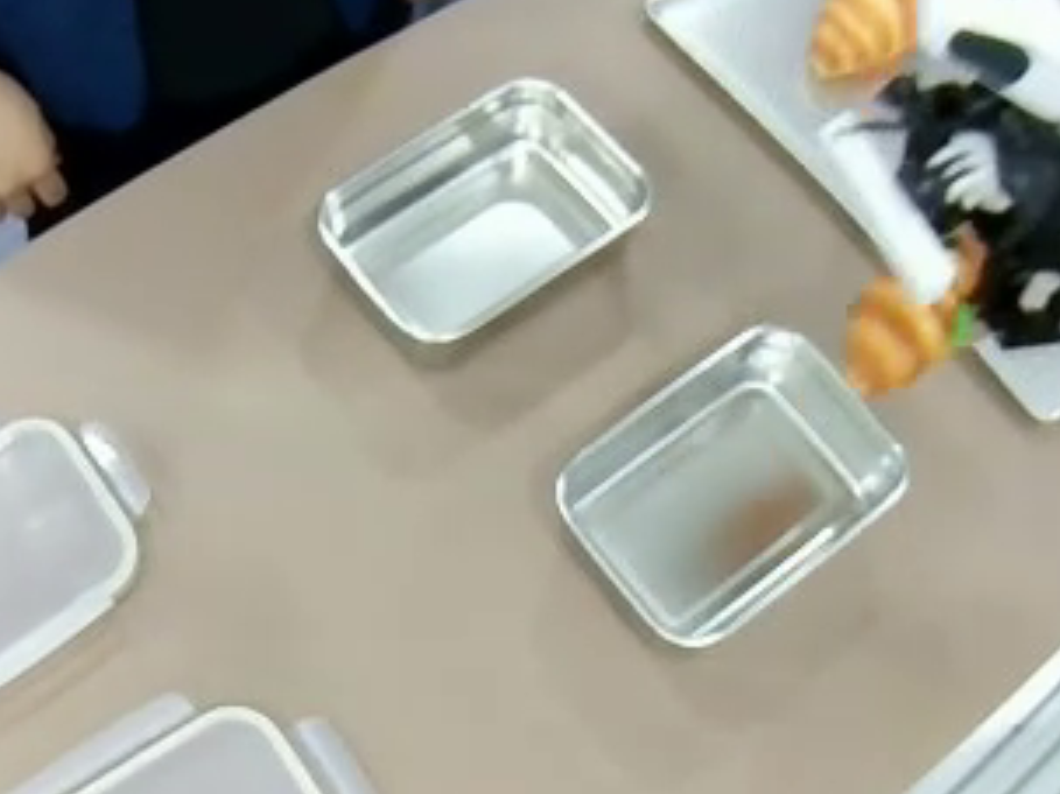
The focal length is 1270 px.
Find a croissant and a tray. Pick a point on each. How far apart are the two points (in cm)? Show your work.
Croissant: at (865, 26), depth: about 79.7 cm
Tray: at (509, 194), depth: about 80.5 cm
Gap in the image plane: about 29.1 cm
Depth gap = 80.5 - 79.7 = 0.8 cm
Straight-line distance = sqrt(gap in the image plane^2 + depth gap^2) = sqrt(29.1^2 + 0.8^2) = 29.1 cm
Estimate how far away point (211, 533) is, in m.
0.732
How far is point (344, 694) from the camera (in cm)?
69.8
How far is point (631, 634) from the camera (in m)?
0.702
